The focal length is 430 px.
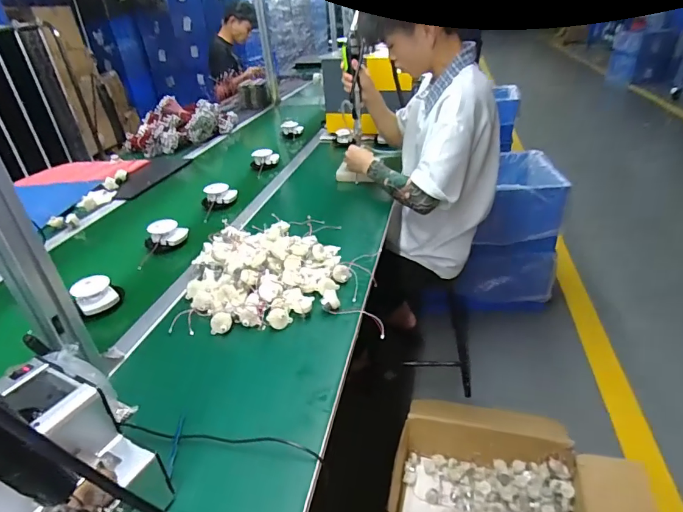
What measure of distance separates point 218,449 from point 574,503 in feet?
3.158

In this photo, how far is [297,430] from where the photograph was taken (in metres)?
0.550

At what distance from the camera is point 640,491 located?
96.1 centimetres

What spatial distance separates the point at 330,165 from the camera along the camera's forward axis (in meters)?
1.599

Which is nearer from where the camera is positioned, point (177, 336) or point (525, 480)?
point (177, 336)

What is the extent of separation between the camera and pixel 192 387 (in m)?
0.612

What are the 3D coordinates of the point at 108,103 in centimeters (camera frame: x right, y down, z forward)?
(-76.4, -49.9, 139.4)

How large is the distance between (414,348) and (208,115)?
121.9cm

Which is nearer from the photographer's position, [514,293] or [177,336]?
[177,336]

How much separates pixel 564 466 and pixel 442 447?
313mm

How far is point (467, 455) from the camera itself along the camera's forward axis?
47.23 inches

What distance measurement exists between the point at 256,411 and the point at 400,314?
3.274 feet

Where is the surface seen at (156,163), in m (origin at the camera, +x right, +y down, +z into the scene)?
(-0.662, -0.329, 1.522)

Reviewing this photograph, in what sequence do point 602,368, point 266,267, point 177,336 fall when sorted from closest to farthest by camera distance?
point 177,336 → point 266,267 → point 602,368

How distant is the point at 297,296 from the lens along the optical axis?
0.739 meters

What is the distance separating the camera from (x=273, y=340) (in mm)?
692

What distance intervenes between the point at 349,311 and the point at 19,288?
0.462 m

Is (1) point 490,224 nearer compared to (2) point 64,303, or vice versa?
(2) point 64,303

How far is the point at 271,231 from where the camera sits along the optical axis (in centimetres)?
92.4

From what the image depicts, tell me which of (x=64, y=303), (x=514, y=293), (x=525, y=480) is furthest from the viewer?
(x=514, y=293)

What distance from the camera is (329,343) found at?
26.50 inches

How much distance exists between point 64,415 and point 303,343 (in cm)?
34.4

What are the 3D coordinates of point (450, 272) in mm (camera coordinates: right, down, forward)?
(314, 48, 1231)
